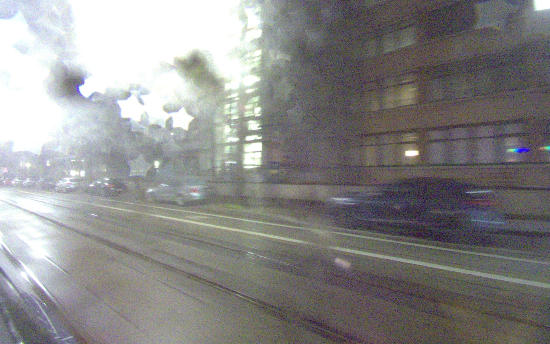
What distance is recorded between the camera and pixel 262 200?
17.2m

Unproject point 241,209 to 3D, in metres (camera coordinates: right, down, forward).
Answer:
(-1.30, 1.64, 12.48)

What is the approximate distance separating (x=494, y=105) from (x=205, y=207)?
706 inches

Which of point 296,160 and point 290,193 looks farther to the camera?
point 296,160

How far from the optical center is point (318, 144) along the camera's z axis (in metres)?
20.7

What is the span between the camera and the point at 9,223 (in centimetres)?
945

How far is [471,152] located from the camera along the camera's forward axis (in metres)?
18.3

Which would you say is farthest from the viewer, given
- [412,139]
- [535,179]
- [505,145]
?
[412,139]

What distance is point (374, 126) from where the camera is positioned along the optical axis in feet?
72.1

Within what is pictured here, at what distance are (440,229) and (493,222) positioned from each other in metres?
1.08

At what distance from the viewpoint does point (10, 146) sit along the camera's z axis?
5262 centimetres

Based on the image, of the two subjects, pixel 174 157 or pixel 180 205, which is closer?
pixel 180 205

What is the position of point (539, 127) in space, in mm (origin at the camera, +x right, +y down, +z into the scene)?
(15034, -2386, 15997)

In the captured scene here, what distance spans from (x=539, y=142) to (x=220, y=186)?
19087mm

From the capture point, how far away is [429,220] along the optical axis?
7086 millimetres

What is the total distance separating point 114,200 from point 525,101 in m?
26.3

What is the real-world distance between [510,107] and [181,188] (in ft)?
63.4

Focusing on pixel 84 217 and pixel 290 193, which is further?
pixel 290 193

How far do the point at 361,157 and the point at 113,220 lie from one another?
17.5 metres

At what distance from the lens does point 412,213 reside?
24.1ft

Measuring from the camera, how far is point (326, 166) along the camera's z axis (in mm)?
21220

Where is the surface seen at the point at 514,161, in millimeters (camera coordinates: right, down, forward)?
(14469, -551, 16982)

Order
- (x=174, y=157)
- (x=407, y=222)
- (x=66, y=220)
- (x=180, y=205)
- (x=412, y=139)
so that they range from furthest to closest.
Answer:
(x=174, y=157), (x=412, y=139), (x=180, y=205), (x=66, y=220), (x=407, y=222)
